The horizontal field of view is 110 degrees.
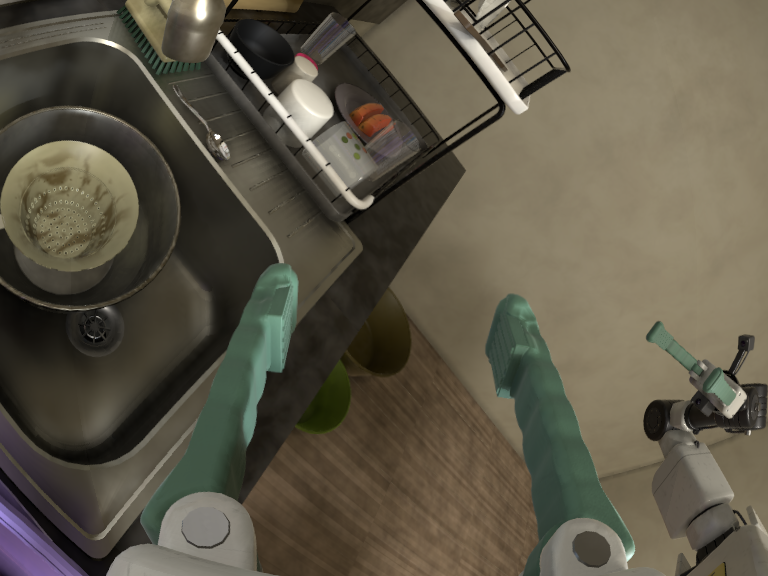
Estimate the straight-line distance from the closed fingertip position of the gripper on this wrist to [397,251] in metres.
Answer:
0.48

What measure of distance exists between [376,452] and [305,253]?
4.081ft

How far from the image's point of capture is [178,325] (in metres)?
0.50

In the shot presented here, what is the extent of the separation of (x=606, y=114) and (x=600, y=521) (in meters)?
1.56

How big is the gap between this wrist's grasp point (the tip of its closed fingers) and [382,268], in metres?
0.43

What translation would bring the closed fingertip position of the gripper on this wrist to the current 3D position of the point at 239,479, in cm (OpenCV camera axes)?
(-4.2, 3.8, -8.7)

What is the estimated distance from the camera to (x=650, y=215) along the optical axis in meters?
1.34

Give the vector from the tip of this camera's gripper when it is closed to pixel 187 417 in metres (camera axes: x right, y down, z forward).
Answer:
(-0.172, 0.099, 0.123)

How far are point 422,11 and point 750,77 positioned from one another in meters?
1.31

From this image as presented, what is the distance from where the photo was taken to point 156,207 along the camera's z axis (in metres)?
0.46

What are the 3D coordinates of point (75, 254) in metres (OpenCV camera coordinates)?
(-0.401, -0.044, 0.410)

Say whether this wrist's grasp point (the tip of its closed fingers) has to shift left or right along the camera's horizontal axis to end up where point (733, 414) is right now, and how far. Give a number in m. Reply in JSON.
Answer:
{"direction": "right", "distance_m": 0.528}

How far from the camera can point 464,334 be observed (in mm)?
1991

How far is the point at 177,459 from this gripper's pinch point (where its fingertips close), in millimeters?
238

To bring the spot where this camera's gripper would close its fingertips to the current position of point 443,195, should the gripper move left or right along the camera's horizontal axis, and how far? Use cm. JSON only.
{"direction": "right", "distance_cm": 13.2}

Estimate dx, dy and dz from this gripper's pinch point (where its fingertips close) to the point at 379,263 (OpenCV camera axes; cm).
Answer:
(-1.2, -4.8, 42.5)

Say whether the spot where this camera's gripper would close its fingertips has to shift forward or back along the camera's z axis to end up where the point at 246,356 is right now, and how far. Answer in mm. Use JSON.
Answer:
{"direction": "back", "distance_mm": 61}

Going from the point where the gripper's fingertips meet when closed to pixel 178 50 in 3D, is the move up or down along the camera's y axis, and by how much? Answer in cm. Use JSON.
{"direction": "up", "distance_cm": 18.6}

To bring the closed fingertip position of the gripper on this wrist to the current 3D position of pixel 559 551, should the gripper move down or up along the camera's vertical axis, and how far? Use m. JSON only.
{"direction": "down", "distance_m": 0.041}

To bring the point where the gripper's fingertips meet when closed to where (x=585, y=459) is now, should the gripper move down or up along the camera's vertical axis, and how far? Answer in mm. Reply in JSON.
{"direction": "down", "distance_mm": 34}
